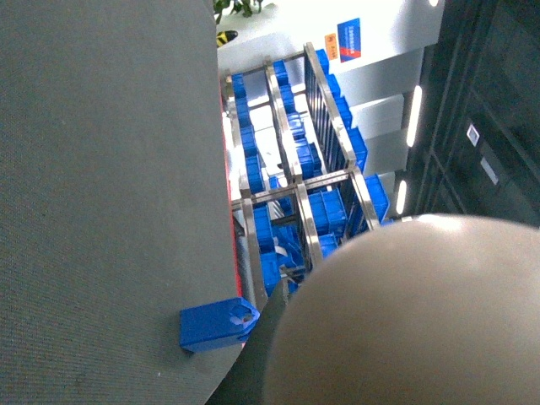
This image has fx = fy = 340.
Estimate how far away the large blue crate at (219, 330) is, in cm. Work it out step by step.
Actual span ≈ 5.5 cm
Edges: (214, 303), (223, 346)
Span in the image = √((223 - 214)² + (346 - 303)²) = 44 px
Distance = focal length · actual span / span in the image = 340 · 5.5 / 44 = 42.5 cm
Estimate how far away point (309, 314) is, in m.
0.082
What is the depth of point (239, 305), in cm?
41.6
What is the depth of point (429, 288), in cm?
7.1
